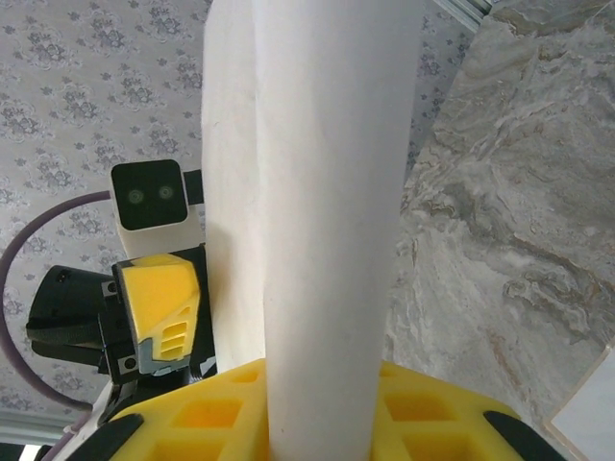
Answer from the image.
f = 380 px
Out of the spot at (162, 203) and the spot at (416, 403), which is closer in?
The spot at (416, 403)

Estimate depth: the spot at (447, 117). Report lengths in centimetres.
Approximately 66.7 cm

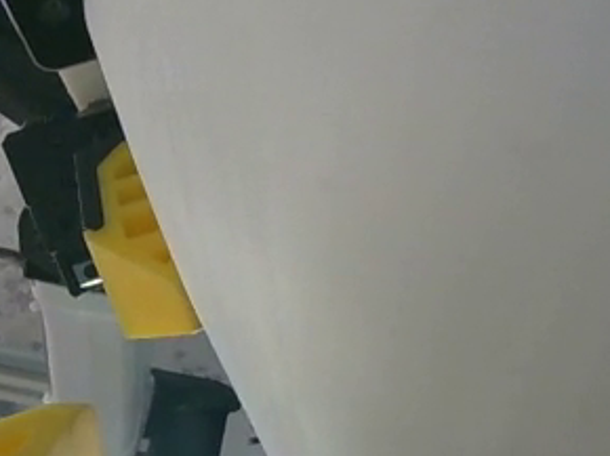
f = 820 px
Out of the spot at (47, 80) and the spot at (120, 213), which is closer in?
The spot at (120, 213)

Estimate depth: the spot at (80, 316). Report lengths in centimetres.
Approximately 44.5 cm

